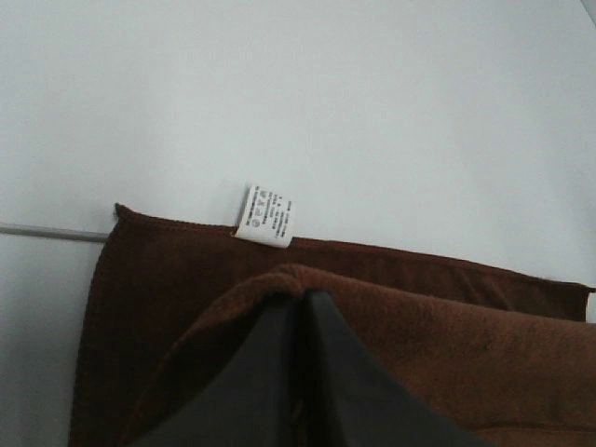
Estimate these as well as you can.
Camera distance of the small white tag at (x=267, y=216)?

Looks like 21.4 centimetres.

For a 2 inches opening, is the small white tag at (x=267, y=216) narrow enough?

yes

